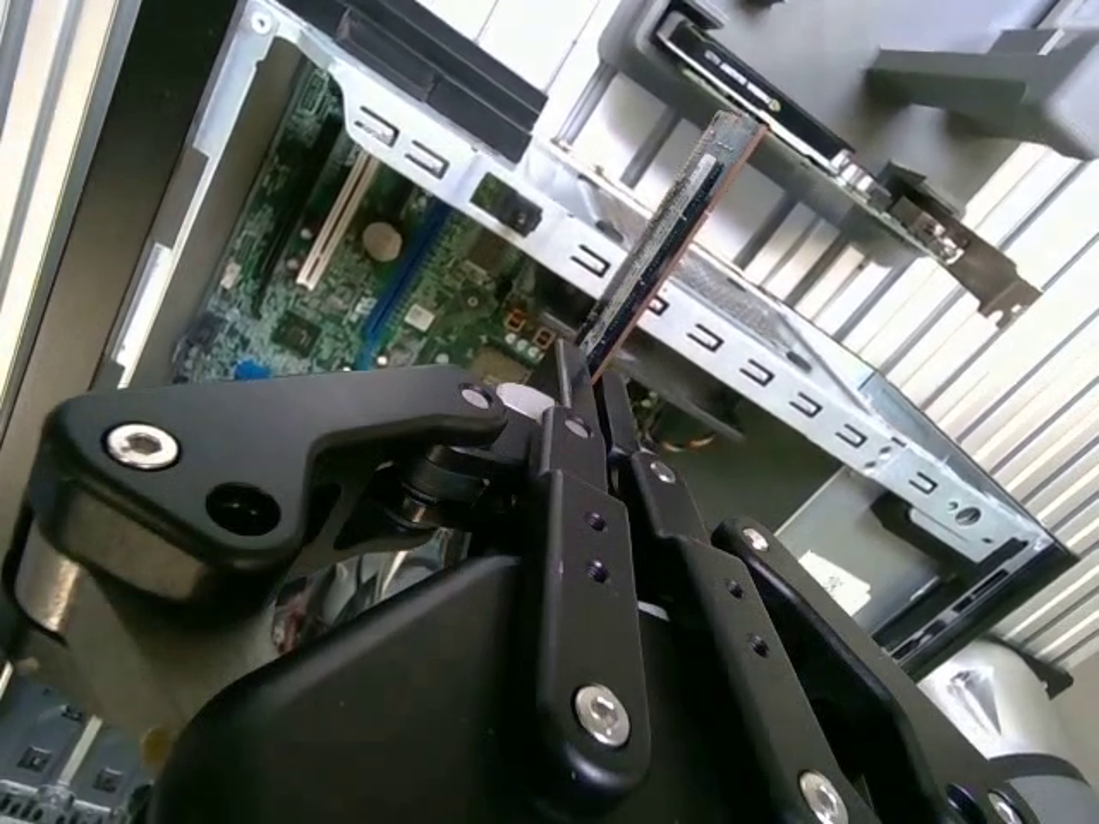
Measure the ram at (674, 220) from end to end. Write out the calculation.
Actual span: about 5.7 cm
Edge pixels: (584, 355), (745, 116)
Span in pixels = sqrt((745 - 584)^2 + (355 - 116)^2) = 288 px
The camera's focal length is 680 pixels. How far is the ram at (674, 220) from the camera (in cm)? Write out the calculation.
Distance = focal length * actual span / span in pixels = 680 * 5.7 / 288 = 13.5 cm
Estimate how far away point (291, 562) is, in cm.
6.7
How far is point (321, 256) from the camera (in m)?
0.341
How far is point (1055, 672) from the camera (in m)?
0.539
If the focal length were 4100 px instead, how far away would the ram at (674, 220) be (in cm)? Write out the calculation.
Distance = focal length * actual span / span in pixels = 4100 * 5.7 / 288 = 81.1 cm
